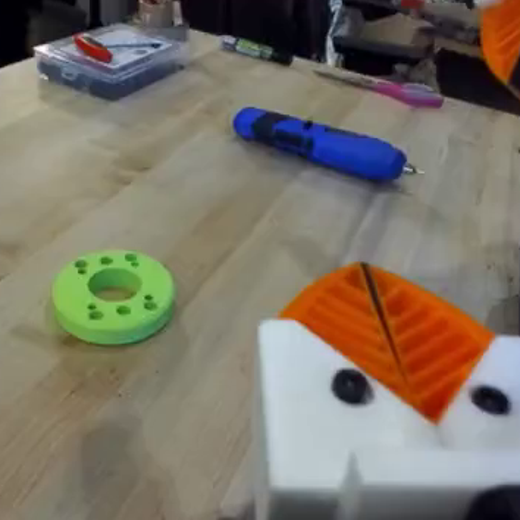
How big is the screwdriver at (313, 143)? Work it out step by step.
Physical span: about 21.1 cm
Endpoints: (233, 123), (408, 168)
Span in pixels = sqrt((408 - 233)^2 + (168 - 123)^2) = 181 px
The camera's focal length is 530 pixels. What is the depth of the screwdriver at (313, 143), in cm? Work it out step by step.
Depth = focal length * physical span / span in pixels = 530 * 21.1 / 181 = 61.8 cm
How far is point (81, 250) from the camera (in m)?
0.453
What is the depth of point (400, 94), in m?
0.845
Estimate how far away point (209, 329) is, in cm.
39.8
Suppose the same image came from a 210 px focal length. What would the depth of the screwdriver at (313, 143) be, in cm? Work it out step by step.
Depth = focal length * physical span / span in pixels = 210 * 21.1 / 181 = 24.5 cm
